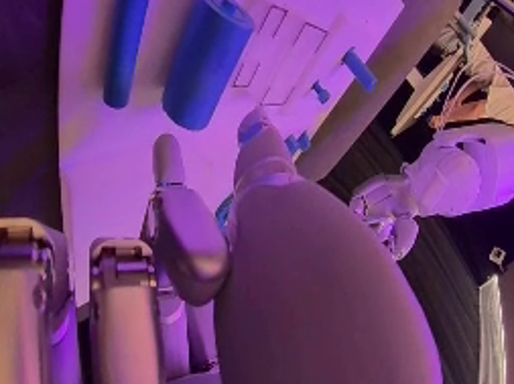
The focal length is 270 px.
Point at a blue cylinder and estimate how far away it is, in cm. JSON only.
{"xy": [218, 29], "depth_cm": 11.6}
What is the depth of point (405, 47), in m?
0.415
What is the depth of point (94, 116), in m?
0.141
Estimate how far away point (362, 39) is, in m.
0.276
